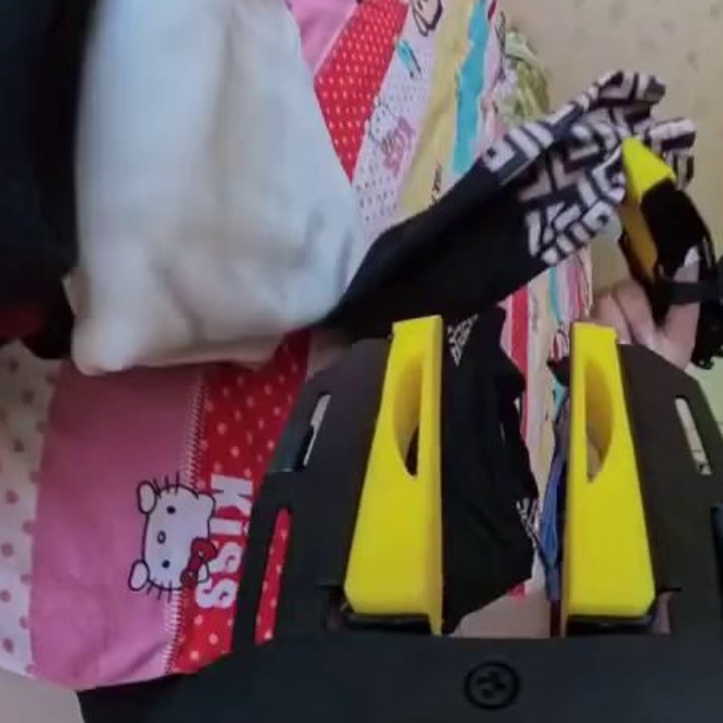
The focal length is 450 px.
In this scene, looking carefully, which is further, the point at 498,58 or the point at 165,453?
the point at 498,58

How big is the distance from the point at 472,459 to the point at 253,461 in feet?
1.316

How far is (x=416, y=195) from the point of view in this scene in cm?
64.3

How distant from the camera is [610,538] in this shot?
2.49 inches

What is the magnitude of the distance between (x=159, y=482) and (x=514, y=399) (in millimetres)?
694

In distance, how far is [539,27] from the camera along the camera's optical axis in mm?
1119

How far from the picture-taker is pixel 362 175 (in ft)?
1.785

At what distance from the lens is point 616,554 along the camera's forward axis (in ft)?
0.199

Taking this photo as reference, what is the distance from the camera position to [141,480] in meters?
0.308

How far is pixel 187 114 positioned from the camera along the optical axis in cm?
19.7

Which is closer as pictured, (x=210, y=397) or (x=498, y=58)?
(x=210, y=397)

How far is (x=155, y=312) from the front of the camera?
194 millimetres

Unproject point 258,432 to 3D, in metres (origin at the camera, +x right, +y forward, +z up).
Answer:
(-0.091, 0.397, -0.061)

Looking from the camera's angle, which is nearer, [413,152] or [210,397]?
[210,397]

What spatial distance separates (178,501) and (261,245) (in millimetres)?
195

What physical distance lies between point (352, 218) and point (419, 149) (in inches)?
15.53

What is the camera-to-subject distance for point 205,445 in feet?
1.162

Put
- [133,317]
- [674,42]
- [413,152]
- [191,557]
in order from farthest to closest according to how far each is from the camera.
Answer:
[674,42], [413,152], [191,557], [133,317]

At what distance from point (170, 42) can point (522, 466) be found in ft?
2.785

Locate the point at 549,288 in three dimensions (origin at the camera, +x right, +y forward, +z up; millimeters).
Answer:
(515, 1168, 203)

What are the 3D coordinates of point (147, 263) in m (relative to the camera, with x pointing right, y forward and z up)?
(-0.093, 0.186, 0.039)

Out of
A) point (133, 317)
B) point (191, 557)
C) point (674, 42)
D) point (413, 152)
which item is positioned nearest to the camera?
point (133, 317)

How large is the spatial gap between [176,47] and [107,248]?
0.106 m
